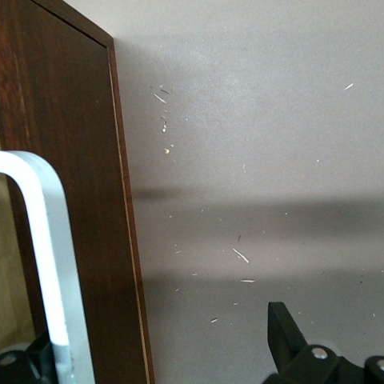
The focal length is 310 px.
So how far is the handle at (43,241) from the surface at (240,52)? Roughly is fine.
187mm

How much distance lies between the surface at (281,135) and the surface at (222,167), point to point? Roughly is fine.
50mm

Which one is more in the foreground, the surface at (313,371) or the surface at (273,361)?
the surface at (313,371)

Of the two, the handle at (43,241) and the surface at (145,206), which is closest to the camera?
the handle at (43,241)

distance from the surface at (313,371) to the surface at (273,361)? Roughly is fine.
186mm

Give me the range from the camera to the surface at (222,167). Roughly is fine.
239mm

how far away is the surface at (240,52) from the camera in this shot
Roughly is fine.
224mm

